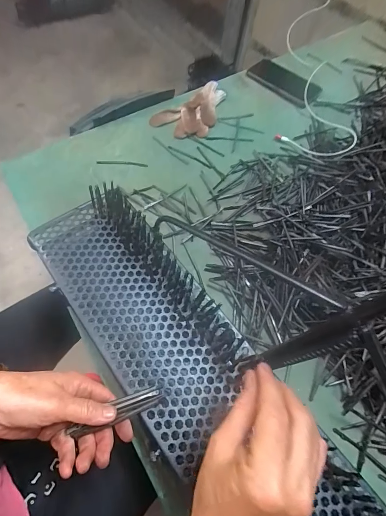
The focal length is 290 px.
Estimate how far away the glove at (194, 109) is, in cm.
62.2
